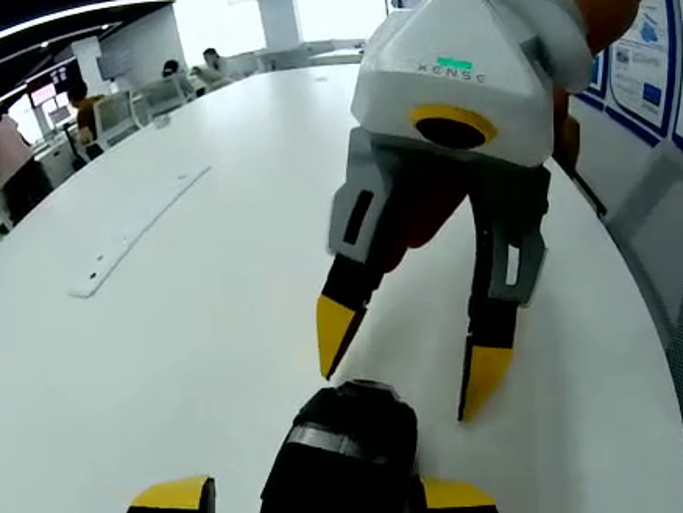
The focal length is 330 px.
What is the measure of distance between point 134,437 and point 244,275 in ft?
0.529

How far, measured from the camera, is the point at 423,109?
0.313 feet

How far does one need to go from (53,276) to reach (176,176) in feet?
0.835

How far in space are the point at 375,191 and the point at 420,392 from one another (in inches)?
4.70

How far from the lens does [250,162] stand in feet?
1.604

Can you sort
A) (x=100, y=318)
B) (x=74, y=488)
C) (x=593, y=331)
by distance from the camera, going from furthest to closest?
(x=100, y=318) → (x=593, y=331) → (x=74, y=488)

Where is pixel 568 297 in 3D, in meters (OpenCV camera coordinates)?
(0.197, 0.025, 0.236)

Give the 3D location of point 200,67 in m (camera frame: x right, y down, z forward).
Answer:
(-1.833, -2.691, 3.722)

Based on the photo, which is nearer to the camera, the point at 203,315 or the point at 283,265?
the point at 203,315

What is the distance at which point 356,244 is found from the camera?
0.161 meters

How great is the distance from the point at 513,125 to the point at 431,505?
11.6 centimetres

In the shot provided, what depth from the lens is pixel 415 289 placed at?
0.251 metres

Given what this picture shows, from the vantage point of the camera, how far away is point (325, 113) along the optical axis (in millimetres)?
700

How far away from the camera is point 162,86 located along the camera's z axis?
2922 mm

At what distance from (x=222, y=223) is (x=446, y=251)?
0.776ft

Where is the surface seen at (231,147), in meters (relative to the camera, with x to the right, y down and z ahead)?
(-0.199, -0.210, 0.573)

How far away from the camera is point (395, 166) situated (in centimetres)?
15.1

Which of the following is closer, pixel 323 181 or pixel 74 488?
pixel 74 488

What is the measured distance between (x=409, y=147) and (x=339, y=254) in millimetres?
63

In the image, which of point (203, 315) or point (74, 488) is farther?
point (203, 315)

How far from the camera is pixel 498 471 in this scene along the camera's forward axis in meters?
0.139

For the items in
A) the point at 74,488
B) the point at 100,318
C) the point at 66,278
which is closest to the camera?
the point at 74,488

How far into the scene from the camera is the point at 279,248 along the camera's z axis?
0.998 feet
